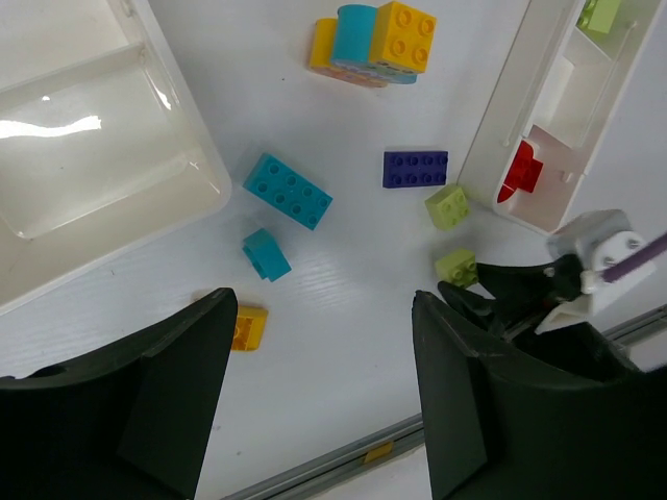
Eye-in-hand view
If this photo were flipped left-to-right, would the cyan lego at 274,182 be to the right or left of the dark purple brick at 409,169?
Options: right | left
right
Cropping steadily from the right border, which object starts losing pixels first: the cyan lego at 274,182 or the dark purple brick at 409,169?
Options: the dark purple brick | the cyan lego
the dark purple brick
